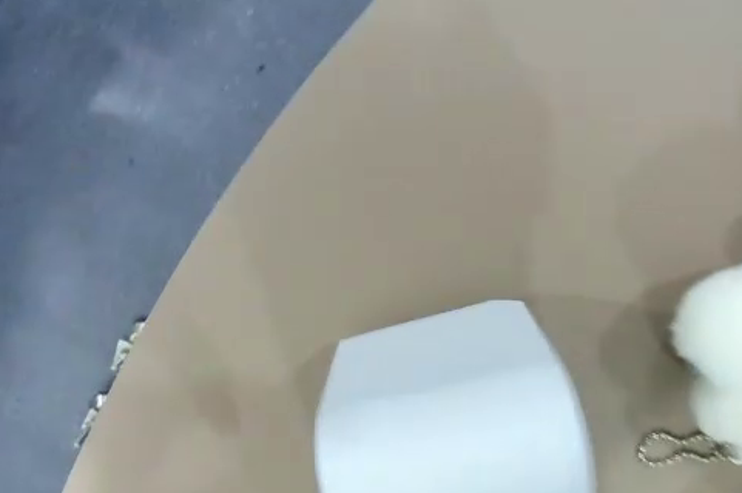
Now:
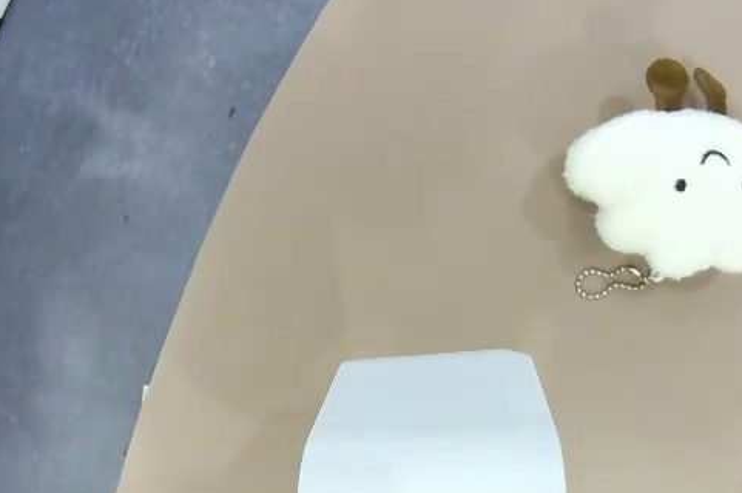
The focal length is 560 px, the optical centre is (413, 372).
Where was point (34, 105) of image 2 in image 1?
[57, 25]
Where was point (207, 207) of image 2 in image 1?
[218, 164]
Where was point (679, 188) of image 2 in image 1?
out of view
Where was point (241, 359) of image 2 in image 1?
[191, 464]
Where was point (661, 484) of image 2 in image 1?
out of view
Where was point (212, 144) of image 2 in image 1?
[234, 97]
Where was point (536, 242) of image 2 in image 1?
[603, 391]
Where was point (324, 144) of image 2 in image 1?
[343, 208]
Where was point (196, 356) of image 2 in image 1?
[135, 448]
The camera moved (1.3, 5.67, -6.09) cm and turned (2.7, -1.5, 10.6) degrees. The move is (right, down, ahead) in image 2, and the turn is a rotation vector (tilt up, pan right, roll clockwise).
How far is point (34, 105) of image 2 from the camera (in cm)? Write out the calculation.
Match in image 1: (57, 25)
Lens distortion: too large to triangulate
Depth by eye ≈ 86.4 cm
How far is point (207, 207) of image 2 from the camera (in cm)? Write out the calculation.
Match in image 1: (218, 164)
Lens distortion: too large to triangulate
Depth by eye ≈ 98.5 cm
